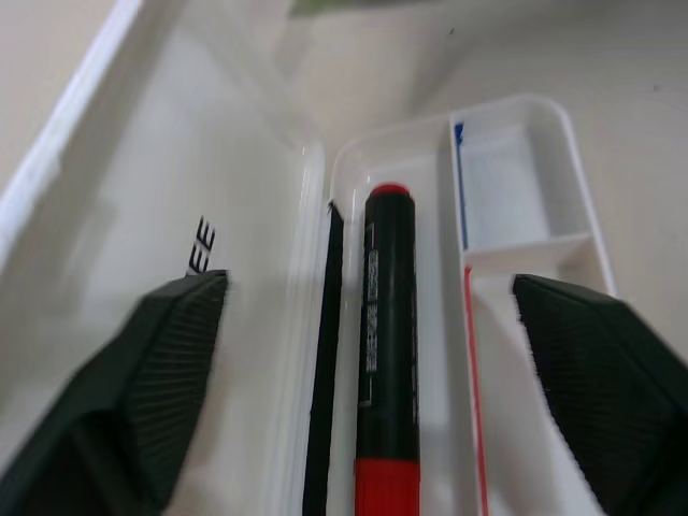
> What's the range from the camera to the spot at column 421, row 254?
17.5 cm
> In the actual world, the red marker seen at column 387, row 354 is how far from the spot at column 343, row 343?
3.0 cm
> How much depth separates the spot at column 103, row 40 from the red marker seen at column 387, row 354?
4.5 cm
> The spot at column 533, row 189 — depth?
16.6 cm
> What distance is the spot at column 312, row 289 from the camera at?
16.8 cm
